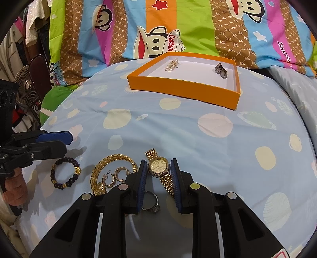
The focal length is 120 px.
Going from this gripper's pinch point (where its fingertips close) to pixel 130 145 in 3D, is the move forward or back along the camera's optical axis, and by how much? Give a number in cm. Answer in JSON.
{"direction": "forward", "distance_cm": 2.3}

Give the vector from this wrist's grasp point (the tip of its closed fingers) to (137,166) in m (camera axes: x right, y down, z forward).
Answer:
(-0.025, 0.000, 0.003)

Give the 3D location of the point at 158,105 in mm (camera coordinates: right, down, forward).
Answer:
(-2, -45, 194)

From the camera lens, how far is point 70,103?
0.282m

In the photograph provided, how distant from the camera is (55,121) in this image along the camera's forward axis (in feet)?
0.777

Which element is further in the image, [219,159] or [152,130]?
[152,130]

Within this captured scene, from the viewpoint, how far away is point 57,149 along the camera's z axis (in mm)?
89

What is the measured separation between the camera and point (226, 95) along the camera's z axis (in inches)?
6.11

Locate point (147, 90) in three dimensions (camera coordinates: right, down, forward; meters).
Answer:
(-0.023, -0.083, 0.225)

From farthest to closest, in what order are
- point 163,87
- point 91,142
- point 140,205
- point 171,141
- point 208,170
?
point 163,87
point 91,142
point 171,141
point 208,170
point 140,205

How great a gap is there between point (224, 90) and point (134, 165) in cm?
15.7

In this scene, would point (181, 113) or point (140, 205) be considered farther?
point (181, 113)

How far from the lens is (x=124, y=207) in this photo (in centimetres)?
6.5

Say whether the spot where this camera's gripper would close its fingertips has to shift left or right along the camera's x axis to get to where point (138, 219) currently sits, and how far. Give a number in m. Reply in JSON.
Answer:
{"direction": "left", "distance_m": 0.021}

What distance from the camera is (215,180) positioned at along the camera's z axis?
0.107 meters

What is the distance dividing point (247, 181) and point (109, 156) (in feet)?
0.538

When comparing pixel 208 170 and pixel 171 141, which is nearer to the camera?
pixel 208 170

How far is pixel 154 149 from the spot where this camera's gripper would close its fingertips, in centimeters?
2.2

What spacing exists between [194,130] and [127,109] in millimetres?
117

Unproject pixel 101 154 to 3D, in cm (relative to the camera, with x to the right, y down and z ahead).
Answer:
(-7.9, 2.9, 15.0)

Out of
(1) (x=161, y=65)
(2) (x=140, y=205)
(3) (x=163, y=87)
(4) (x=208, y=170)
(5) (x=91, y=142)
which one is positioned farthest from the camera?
(1) (x=161, y=65)

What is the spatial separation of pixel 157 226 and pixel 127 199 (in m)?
0.049

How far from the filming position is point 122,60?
0.479 m

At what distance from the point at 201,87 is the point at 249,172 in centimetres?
13.5

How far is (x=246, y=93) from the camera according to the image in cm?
19.0

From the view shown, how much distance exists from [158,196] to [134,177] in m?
0.035

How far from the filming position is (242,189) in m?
0.094
